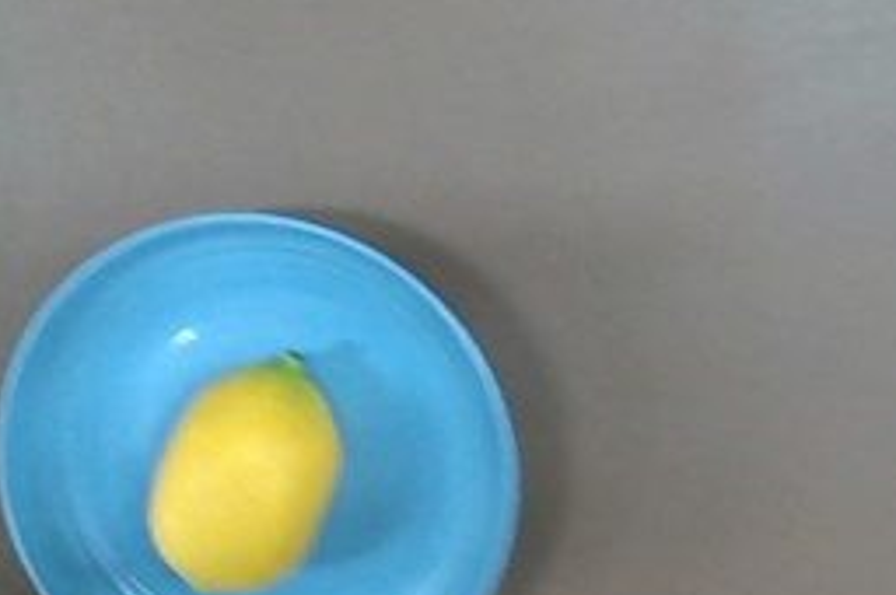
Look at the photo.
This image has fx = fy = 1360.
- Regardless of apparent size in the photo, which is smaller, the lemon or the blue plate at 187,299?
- The lemon.
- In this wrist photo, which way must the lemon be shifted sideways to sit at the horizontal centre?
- Right.
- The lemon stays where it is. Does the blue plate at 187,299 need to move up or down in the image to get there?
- Down.
